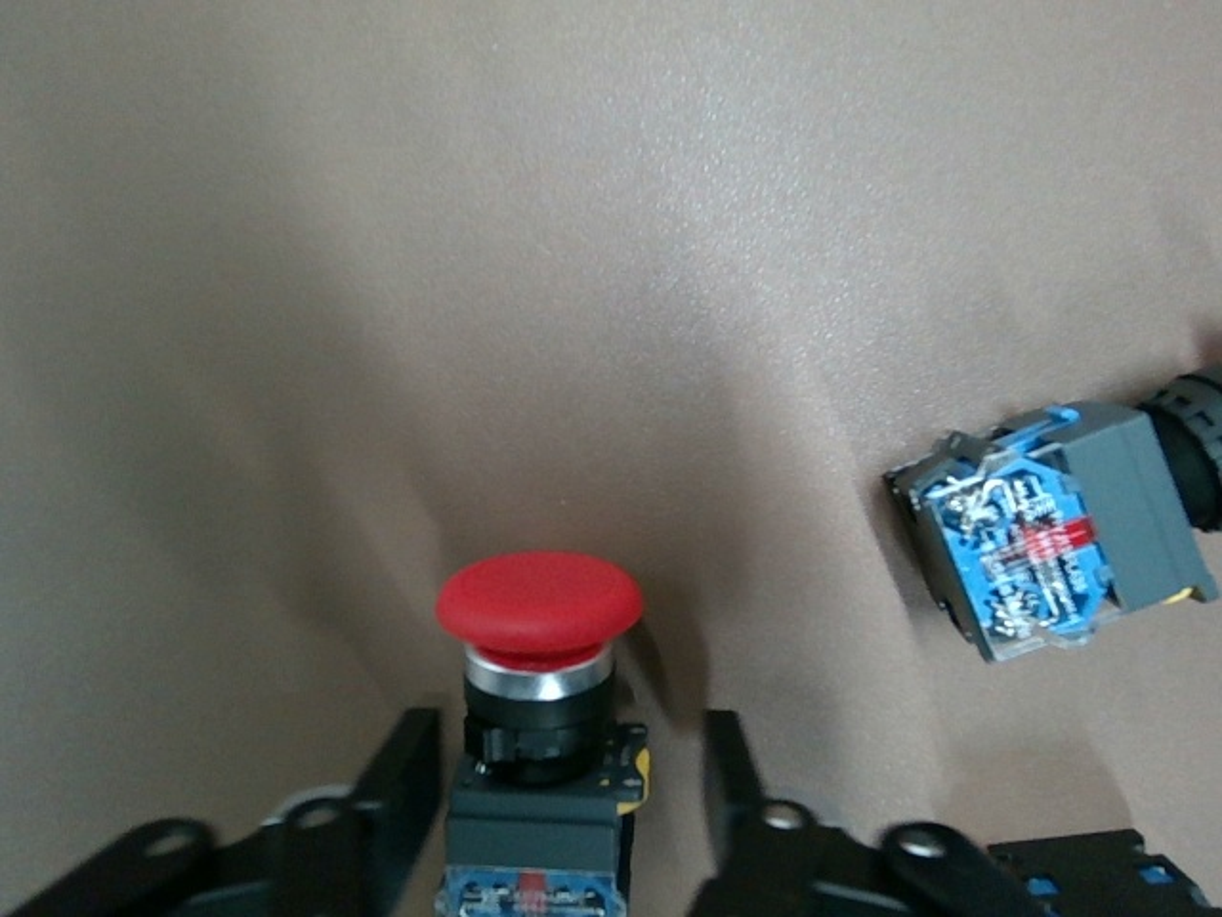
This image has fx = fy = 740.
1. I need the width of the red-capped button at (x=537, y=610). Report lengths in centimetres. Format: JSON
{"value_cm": 3.7}
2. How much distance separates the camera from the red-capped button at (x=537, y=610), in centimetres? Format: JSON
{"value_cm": 13.2}
